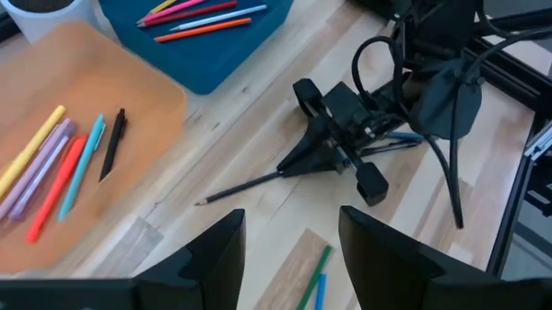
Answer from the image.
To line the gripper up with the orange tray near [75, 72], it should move 0.27 m left and 0.04 m up.
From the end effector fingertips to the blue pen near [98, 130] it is 0.36 m.
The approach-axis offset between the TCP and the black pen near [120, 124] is 0.29 m.
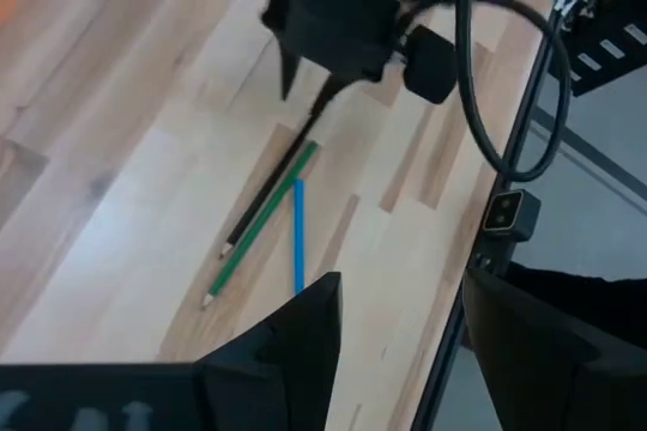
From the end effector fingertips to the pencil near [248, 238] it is 0.25 m.
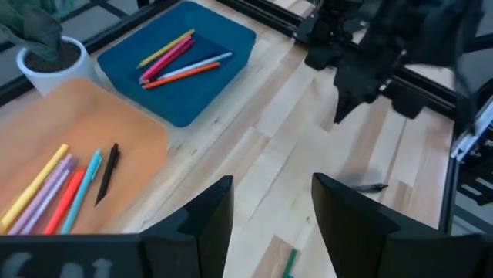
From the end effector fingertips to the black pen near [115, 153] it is 0.36 m.
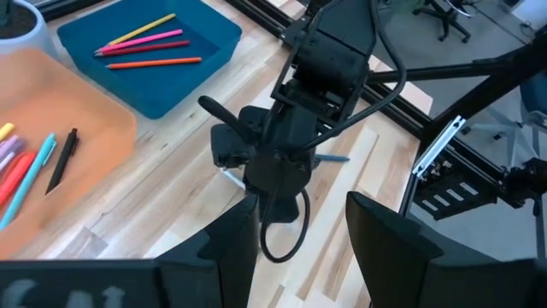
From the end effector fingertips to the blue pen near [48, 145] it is 0.42 m.
